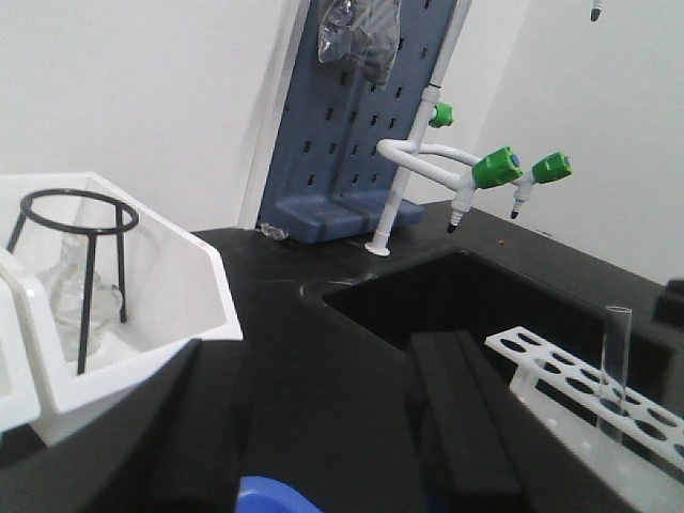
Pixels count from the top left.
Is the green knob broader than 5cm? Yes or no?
no
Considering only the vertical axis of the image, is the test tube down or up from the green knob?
down
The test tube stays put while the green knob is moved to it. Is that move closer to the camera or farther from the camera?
closer
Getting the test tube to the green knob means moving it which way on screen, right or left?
left
